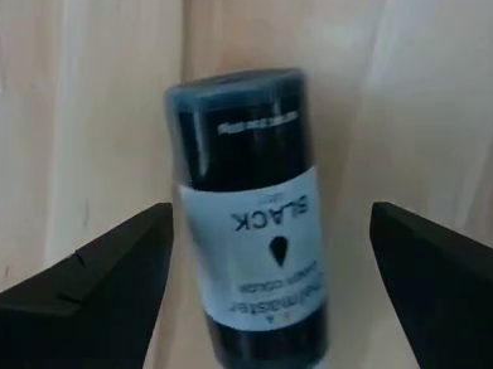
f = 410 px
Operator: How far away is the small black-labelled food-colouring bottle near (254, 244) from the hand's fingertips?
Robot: Roughly 0.016 meters
